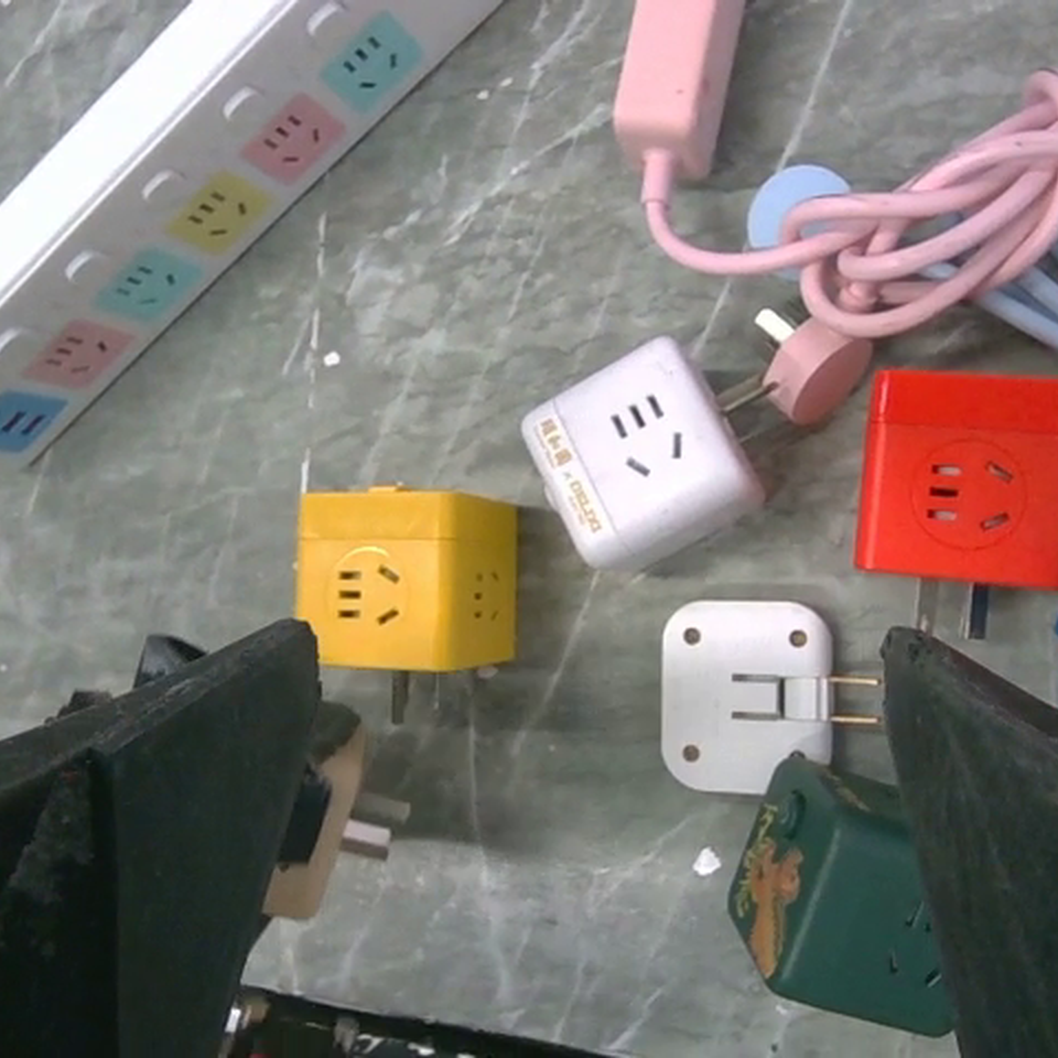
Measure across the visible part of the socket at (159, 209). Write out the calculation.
Physical size: about 7.7 cm
Edge pixels: (76, 124), (221, 272)
Size in the image = sqrt((221 - 76)^2 + (272 - 124)^2) = 207 px
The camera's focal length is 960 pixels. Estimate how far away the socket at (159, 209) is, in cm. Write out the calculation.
Distance from the camera = focal length * physical size / size in the image = 960 * 7.7 / 207 = 35.7 cm
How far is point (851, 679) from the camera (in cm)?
31.9
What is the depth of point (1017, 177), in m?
0.27
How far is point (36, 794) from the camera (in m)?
0.08
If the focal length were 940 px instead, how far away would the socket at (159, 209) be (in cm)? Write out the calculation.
Distance from the camera = focal length * physical size / size in the image = 940 * 7.7 / 207 = 35.0 cm
